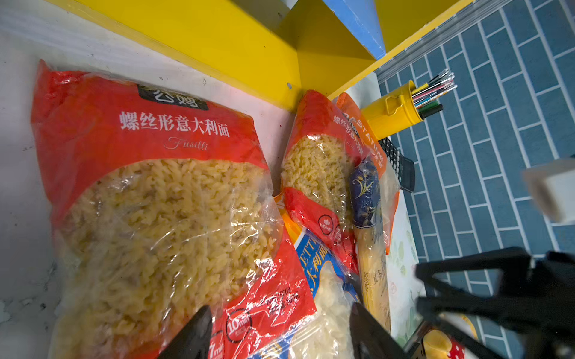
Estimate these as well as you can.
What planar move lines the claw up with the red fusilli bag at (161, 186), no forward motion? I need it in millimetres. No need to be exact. Left by 76 mm and up by 34 mm
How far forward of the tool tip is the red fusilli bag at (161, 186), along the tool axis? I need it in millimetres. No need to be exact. 60 mm
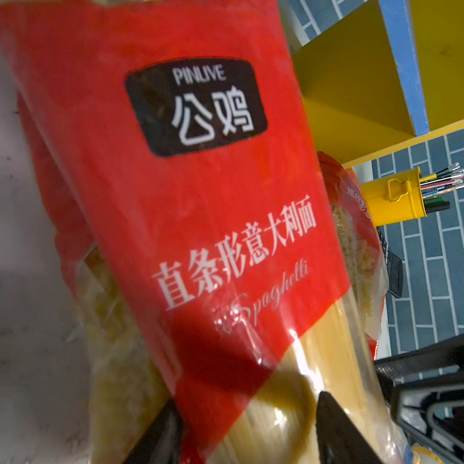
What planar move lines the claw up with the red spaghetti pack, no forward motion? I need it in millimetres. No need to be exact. Left by 11 mm and up by 66 mm
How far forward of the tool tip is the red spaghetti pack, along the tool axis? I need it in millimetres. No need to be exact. 12 mm
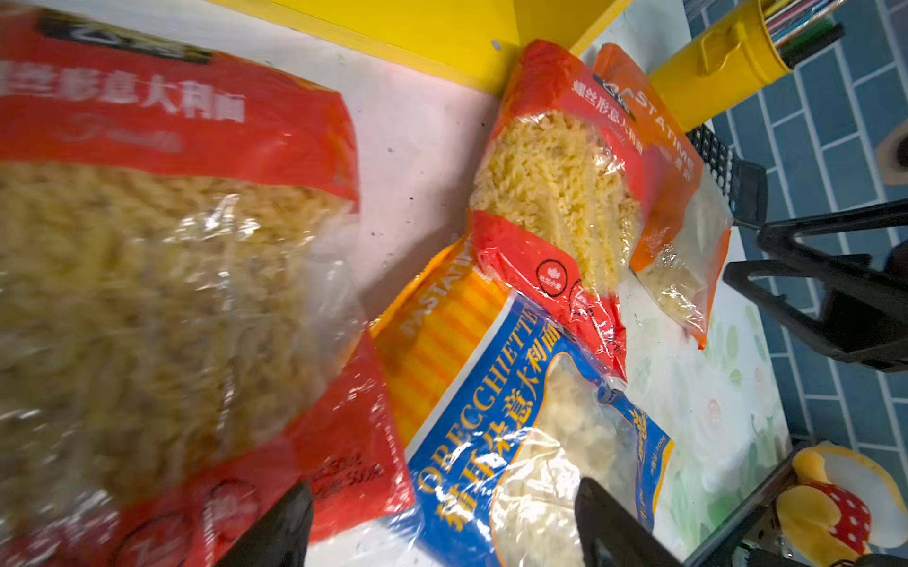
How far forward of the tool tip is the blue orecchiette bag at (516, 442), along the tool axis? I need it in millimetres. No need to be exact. 59 mm
